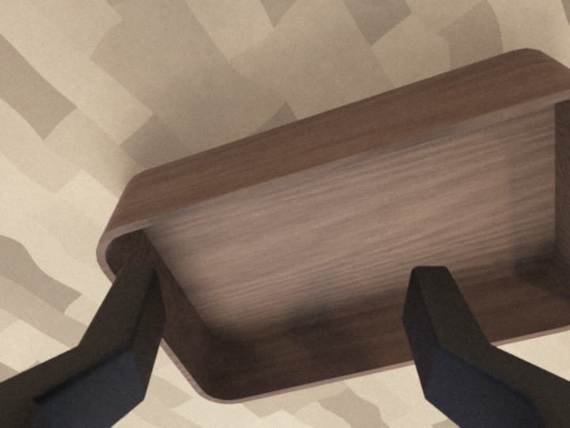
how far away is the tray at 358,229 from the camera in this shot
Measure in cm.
Roughly 15.7 centimeters.
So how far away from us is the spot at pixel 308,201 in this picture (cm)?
15.0 centimeters from the camera.
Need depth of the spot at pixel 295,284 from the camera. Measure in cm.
The spot at pixel 295,284 sits about 17.2 centimeters away.
